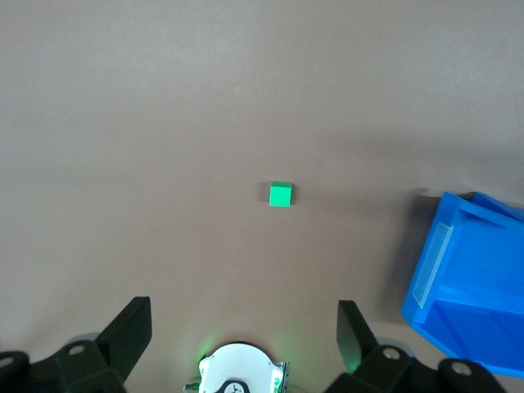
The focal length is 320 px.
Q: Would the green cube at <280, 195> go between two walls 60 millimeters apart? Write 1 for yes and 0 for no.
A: 1
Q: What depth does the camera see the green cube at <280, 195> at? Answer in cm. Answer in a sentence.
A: In camera coordinates, the green cube at <280, 195> has a depth of 54.2 centimeters.
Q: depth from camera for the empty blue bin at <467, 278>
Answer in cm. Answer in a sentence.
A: The empty blue bin at <467, 278> has a depth from the camera of 58.2 centimeters.
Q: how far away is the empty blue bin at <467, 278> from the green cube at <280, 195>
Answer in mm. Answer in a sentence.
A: From the green cube at <280, 195> to the empty blue bin at <467, 278> it is 382 millimeters.
